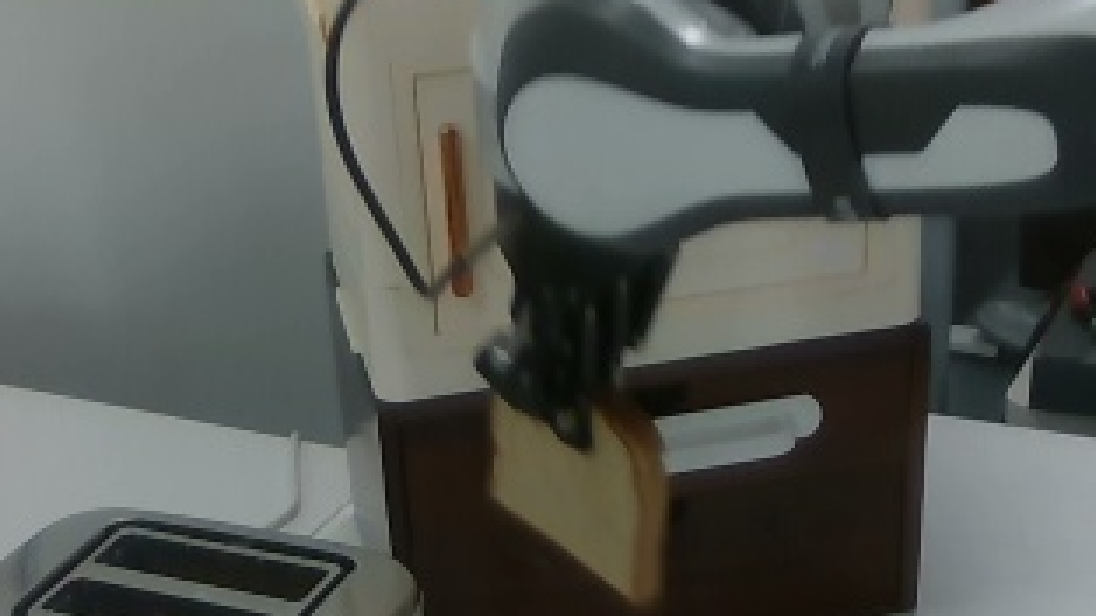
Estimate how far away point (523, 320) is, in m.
1.007
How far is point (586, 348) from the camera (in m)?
1.029
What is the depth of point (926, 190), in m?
0.731
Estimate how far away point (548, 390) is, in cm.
103.0
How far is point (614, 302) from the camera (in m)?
1.032
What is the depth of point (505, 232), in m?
0.987
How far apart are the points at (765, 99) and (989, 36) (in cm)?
7.9
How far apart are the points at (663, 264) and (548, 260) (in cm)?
10.5
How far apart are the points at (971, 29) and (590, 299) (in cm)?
32.9
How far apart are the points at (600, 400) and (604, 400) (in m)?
0.003
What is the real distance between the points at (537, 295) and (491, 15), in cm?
14.7
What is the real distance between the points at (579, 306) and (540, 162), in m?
0.219
